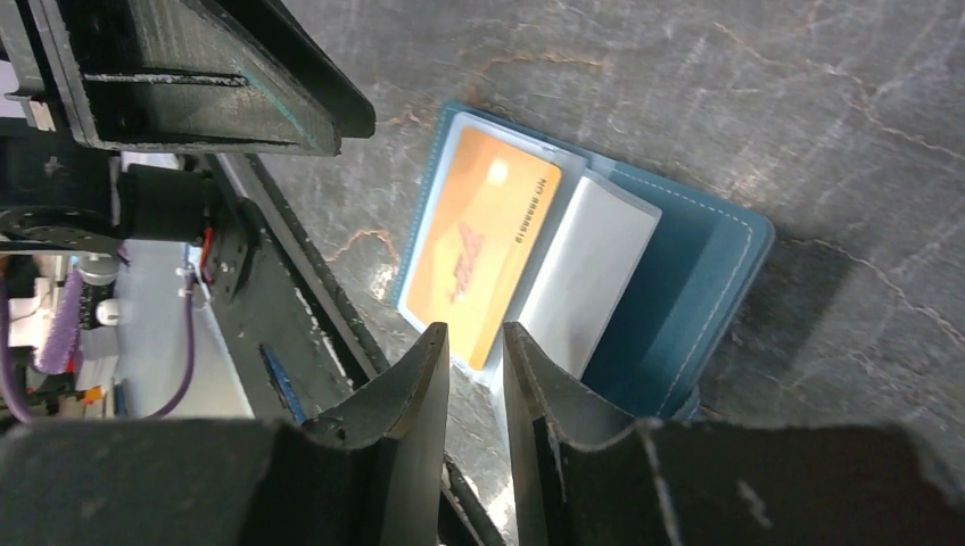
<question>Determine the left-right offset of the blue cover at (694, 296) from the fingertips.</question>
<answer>The side-to-side move that centers the gripper on the blue cover at (694, 296) is 5.2 centimetres right.</answer>
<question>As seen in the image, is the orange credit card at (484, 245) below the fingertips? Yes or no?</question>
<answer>No.</answer>
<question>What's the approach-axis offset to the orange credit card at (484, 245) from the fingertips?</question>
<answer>Along the gripper's pointing direction, the orange credit card at (484, 245) lies ahead of the fingertips by 4.7 centimetres.</answer>
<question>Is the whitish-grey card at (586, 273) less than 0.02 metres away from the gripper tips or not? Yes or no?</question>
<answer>no</answer>
